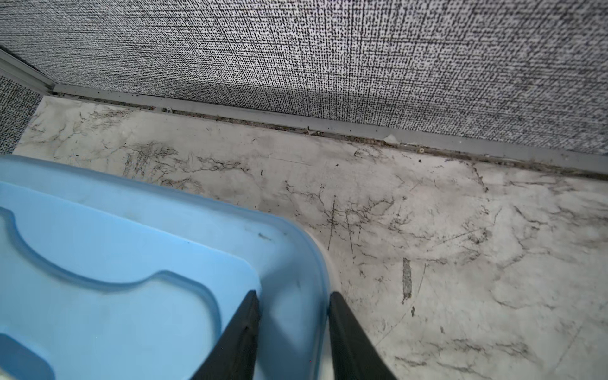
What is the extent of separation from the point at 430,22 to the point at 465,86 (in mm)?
85

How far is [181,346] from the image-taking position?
0.104m

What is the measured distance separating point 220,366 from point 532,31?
0.938ft

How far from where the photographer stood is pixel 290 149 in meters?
0.322

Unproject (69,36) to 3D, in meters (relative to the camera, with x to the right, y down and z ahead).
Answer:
(-0.379, -0.229, 0.356)

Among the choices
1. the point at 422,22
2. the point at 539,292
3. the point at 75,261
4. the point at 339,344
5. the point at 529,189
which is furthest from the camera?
the point at 529,189

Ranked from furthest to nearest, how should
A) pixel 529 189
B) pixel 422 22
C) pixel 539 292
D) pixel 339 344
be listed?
pixel 529 189, pixel 539 292, pixel 422 22, pixel 339 344

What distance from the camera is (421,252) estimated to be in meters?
0.249

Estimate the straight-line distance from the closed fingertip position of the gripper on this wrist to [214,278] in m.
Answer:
0.041

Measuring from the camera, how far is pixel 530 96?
0.707 ft

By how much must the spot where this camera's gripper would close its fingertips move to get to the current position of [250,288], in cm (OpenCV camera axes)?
(-2.0, -0.3, 0.6)

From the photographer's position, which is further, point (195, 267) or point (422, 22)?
point (422, 22)

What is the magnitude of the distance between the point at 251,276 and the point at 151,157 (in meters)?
0.374

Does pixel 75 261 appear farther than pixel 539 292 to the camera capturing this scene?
No

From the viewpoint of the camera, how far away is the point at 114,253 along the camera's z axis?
0.120 metres

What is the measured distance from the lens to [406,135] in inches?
11.91

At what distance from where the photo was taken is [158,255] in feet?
0.374

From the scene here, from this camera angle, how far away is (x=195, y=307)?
0.107m

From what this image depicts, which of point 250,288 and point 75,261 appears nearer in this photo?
point 250,288

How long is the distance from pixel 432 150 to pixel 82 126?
65.2cm

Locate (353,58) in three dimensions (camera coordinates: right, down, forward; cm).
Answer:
(6.6, -13.0, 23.8)

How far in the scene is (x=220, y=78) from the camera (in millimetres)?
340

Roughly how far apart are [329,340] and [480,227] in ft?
0.792

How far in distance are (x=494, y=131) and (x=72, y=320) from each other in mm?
423

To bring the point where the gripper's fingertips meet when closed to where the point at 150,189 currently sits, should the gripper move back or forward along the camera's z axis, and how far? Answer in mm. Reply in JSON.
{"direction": "forward", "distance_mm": 27}

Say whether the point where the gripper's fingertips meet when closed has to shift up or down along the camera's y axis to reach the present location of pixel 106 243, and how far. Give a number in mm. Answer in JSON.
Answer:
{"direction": "up", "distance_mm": 18}

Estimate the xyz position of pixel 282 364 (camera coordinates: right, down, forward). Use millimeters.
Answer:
(-5, 65, 81)
